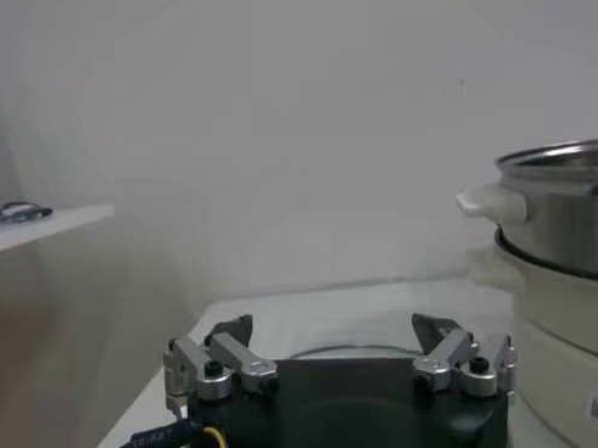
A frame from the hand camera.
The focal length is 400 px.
What's the distance to the spot at (x=316, y=160) from the camera position? Round it. 68 centimetres
What's the spatial distance between the spot at (x=34, y=264) and the spot at (x=21, y=157)? Round it. 20 centimetres
Could you estimate how far the spot at (x=34, y=264) is from the camera? Round it. 77 centimetres
